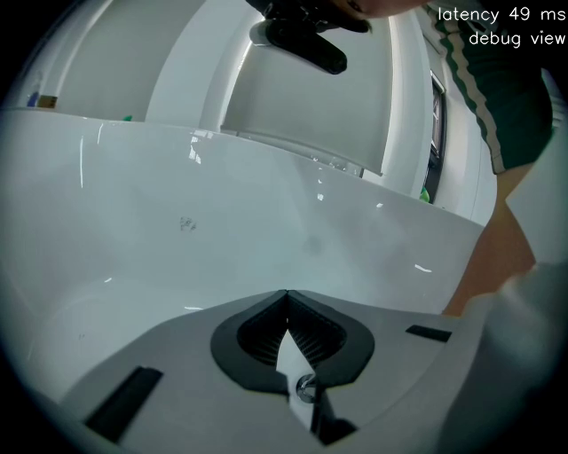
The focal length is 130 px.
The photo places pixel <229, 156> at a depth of 22.0 centimeters.
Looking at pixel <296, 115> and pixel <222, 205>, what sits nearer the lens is pixel <222, 205>.
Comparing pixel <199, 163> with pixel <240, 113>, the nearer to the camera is pixel <199, 163>.
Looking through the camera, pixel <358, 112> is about 43.9 centimeters away.
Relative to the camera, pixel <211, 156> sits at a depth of 21.6 centimeters.
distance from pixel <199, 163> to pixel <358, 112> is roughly 66.7 centimeters
